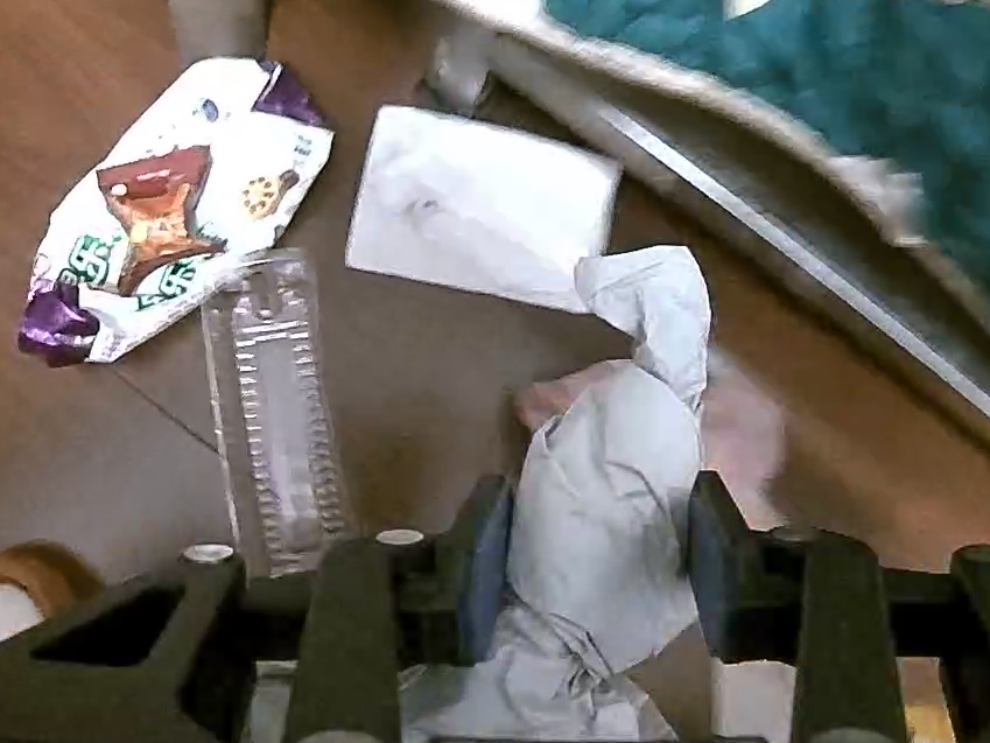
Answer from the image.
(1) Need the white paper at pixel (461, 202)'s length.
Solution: My estimate is 12.5 centimeters.
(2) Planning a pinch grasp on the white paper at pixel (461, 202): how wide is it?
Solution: About 8.2 centimeters, judging by the image.
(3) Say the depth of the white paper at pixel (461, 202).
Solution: 42.5 centimeters, roughly.
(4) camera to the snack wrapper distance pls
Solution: Estimated at 37.7 centimeters.
